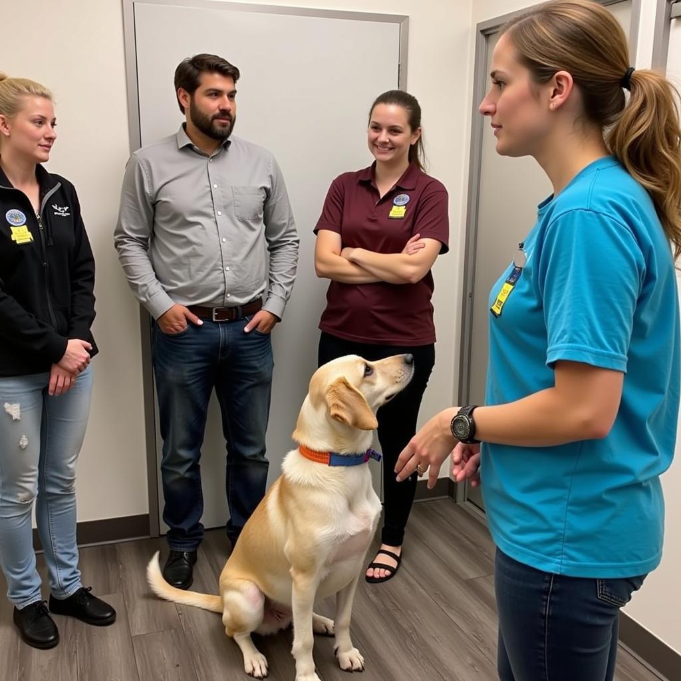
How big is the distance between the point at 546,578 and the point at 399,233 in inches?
73.2

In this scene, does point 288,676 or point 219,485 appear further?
point 219,485

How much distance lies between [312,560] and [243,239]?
1325 mm

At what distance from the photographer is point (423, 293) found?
2.81m

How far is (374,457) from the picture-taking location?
202 cm

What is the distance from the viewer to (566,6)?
1.00 m

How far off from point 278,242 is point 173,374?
714mm

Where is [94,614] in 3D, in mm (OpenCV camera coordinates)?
(-903, 1003, 2455)

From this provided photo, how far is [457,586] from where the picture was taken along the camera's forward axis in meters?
2.75

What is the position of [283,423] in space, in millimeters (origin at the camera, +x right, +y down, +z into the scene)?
(-278, 408, 3273)

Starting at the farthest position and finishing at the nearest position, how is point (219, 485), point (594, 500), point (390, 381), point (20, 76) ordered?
point (219, 485) > point (20, 76) > point (390, 381) > point (594, 500)

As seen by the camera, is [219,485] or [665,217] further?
[219,485]

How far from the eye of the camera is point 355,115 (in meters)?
3.11

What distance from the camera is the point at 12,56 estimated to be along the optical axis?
2.60 m

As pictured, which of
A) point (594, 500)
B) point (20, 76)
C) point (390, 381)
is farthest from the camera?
point (20, 76)

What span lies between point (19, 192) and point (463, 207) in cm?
207

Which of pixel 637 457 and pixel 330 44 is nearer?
pixel 637 457

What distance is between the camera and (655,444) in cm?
106

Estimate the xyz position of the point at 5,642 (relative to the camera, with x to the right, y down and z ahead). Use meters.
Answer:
(-1.18, 1.06, 2.35)

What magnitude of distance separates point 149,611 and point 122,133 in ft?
6.29

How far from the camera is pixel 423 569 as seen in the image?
2.89m

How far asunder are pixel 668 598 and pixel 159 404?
2024 millimetres

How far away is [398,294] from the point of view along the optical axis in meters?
2.75
